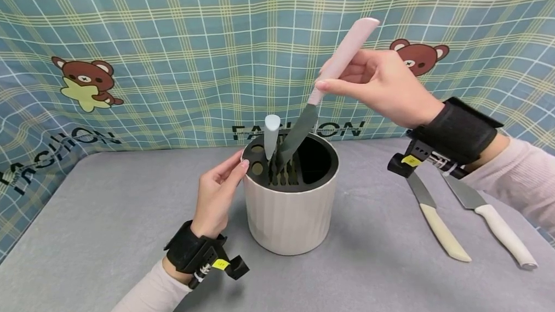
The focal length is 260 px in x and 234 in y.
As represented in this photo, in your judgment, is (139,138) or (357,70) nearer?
(357,70)

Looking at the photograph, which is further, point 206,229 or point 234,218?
point 234,218

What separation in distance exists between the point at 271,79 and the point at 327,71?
254 millimetres

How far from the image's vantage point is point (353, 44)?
0.257 metres

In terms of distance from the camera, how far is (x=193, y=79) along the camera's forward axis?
504 mm

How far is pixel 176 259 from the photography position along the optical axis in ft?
1.051

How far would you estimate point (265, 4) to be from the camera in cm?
41.2

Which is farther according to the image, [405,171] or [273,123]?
[405,171]

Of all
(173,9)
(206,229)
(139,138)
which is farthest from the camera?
(139,138)

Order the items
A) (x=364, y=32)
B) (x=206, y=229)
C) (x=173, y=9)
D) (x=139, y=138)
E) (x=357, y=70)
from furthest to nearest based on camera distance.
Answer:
(x=139, y=138) → (x=173, y=9) → (x=206, y=229) → (x=357, y=70) → (x=364, y=32)

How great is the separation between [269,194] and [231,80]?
311 mm

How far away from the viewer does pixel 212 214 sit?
334mm

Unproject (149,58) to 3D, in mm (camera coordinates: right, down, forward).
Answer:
(-236, -198, 451)

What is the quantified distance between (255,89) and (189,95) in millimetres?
144

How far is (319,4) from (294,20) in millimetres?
46

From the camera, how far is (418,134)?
265mm

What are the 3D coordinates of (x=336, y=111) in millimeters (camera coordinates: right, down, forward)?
(140, -118, 623)

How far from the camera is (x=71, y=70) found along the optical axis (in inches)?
17.76

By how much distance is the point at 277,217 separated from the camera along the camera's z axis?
38.1cm

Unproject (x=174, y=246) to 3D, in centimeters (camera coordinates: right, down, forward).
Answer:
(-13.4, 12.9, 32.9)

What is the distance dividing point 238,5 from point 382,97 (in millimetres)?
295

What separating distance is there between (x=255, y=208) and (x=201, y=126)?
1.119ft

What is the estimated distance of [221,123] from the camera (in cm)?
63.2
